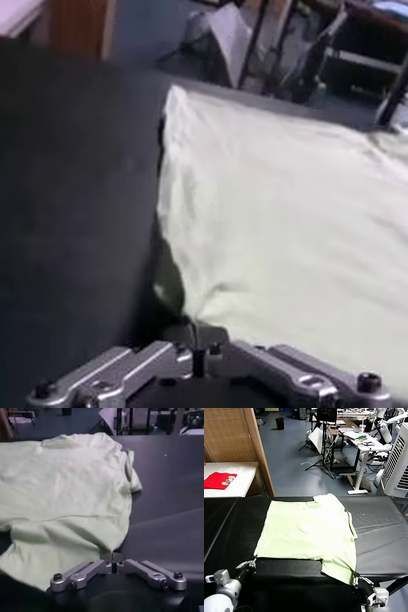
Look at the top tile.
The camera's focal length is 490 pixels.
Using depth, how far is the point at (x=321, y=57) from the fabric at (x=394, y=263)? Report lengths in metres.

2.00 m

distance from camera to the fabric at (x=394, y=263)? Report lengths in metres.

0.39 m

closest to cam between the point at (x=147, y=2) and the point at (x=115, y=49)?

the point at (x=115, y=49)

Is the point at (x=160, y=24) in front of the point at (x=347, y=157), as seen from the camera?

no

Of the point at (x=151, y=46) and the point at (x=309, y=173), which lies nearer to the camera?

the point at (x=309, y=173)

